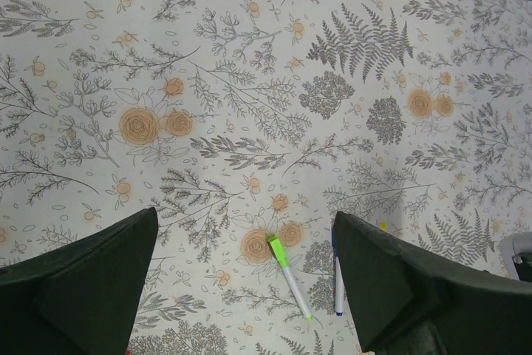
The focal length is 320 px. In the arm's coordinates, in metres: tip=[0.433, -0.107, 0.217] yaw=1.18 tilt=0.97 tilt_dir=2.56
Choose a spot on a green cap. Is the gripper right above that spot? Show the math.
Green cap: at (274, 242)
Where the gripper would land: (195, 210)
Gap right in the image ≈ 0.086 m
Gap up in the image ≈ -0.036 m
Image right, in the arm's axes = (cos(yaw), sin(yaw)) = (cos(1.18), sin(1.18)) = (0.381, 0.925)
Image up, in the arm's axes = (-sin(yaw), cos(yaw)) = (-0.925, 0.381)
Move = gap right * image right + gap up * image up = 0.086 * (0.381, 0.925) + (-0.036) * (-0.925, 0.381) = (0.066, 0.066) m
Target = tip + move = (0.433, -0.107) + (0.066, 0.066) = (0.499, -0.041) m
Length of the move = sqrt(0.066^2 + 0.066^2) = 0.093 m
Lined up (within 0.02 m)? 0.093 >= 0.02, so no
